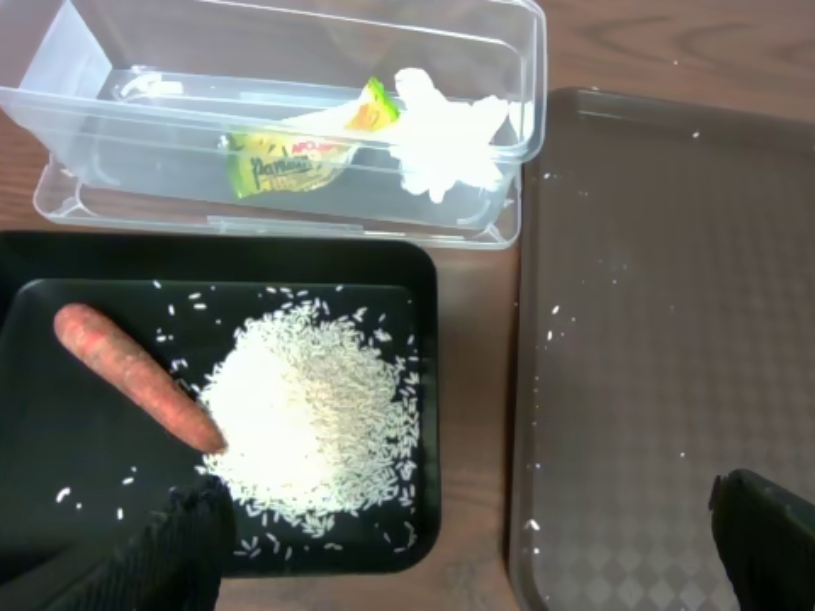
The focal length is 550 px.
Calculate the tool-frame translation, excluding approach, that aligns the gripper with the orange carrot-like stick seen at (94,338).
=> left: 20.9 cm / down: 7.8 cm
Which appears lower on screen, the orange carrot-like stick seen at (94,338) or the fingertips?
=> the fingertips
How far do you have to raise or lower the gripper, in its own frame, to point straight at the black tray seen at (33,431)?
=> down: 12.4 cm
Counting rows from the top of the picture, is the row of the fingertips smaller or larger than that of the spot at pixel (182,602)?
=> smaller
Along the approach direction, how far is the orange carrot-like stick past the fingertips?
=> approx. 19.5 cm
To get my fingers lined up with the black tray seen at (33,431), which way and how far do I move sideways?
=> left: 24.3 cm
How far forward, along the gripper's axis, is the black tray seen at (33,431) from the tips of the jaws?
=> approx. 17.1 cm
